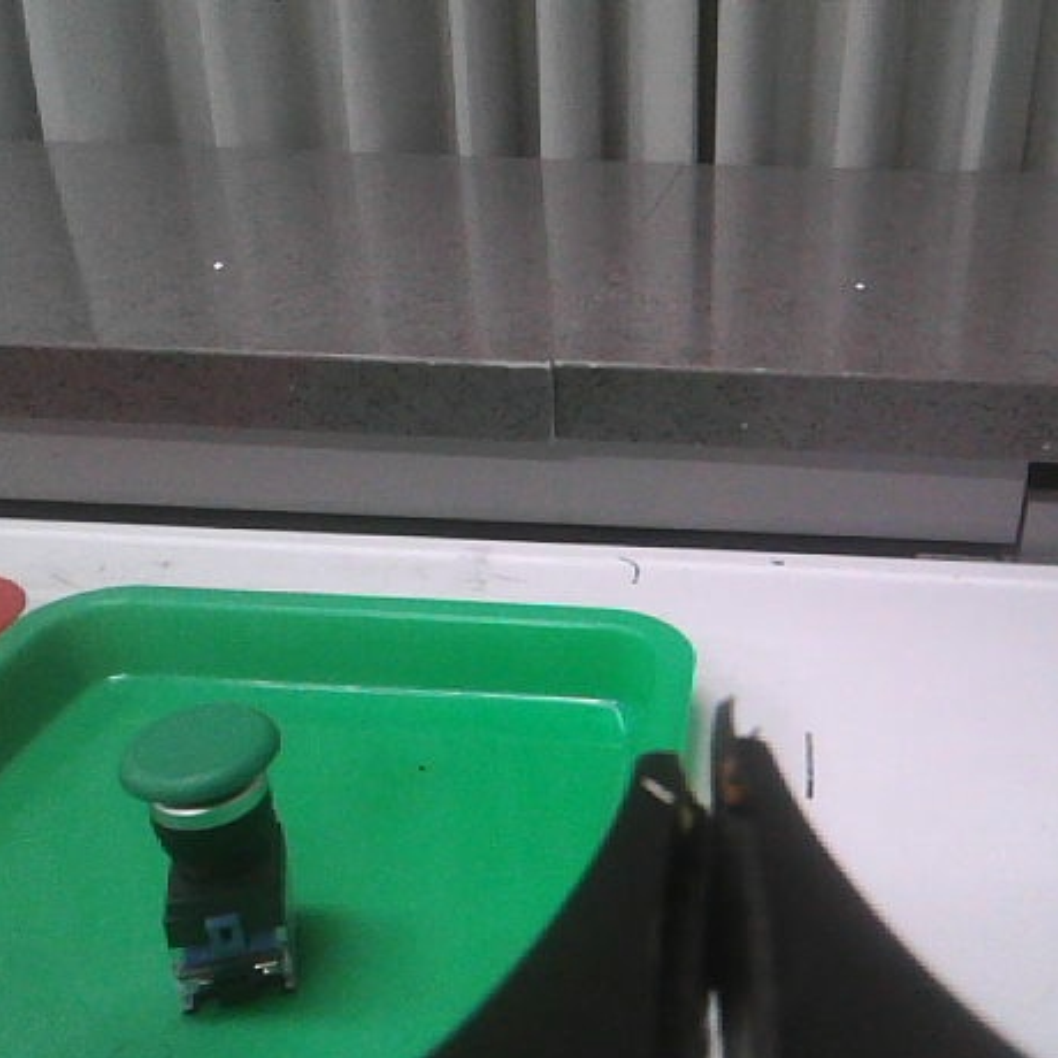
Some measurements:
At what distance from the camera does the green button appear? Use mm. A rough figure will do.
285mm
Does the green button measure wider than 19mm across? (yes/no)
Yes
